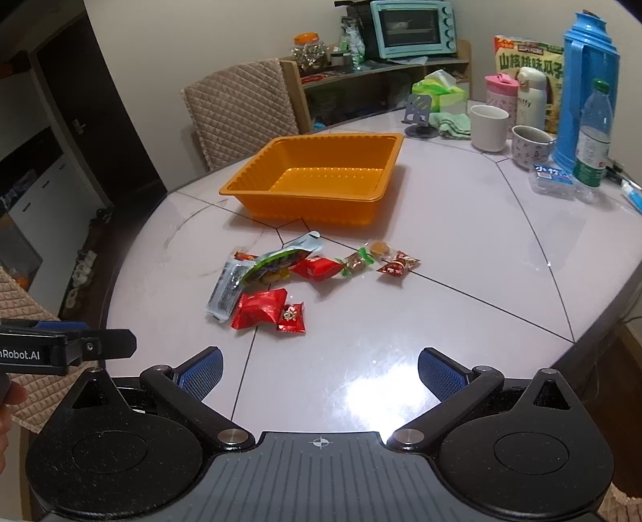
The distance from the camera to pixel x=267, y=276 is 39.1 cm.
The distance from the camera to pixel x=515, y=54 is 45.6 cm.
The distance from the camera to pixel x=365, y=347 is 31.3 cm.
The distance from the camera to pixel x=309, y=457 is 5.1 cm.
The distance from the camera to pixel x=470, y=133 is 55.2 cm.
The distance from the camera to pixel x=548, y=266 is 31.7 cm.
